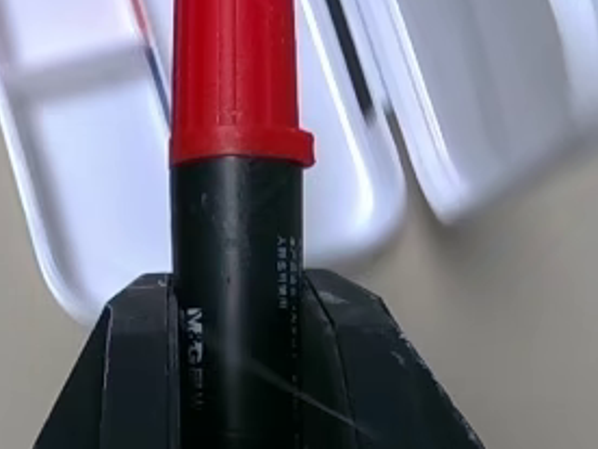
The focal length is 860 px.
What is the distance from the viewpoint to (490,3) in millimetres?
158

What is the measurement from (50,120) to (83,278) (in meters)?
0.040

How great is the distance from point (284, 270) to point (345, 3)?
0.405 feet

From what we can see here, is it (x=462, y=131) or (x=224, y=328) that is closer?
(x=224, y=328)

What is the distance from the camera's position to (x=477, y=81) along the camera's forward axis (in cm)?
17.2

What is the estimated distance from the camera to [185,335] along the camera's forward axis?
0.110 metres

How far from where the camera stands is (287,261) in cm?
11.2

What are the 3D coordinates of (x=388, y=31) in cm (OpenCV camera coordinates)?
(2.1, -4.6, 21.0)

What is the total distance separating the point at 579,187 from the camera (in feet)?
0.771

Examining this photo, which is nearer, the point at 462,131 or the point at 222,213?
the point at 222,213

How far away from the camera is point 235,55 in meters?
0.114

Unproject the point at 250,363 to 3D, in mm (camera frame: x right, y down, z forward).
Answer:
(-6, 18, 108)

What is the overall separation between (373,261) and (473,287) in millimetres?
26

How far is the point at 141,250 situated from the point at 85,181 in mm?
22

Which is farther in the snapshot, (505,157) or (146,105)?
(146,105)

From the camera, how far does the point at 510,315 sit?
0.224 metres

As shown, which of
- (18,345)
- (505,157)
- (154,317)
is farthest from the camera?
(18,345)

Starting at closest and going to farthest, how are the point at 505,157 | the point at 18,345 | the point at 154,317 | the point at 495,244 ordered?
the point at 154,317, the point at 505,157, the point at 18,345, the point at 495,244

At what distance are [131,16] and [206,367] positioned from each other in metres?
0.131

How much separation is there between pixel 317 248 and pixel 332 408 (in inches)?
4.50

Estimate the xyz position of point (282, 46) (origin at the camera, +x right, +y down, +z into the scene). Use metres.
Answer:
(-0.003, -0.024, 0.117)

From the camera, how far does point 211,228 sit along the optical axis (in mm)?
110

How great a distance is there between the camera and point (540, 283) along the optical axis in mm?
227
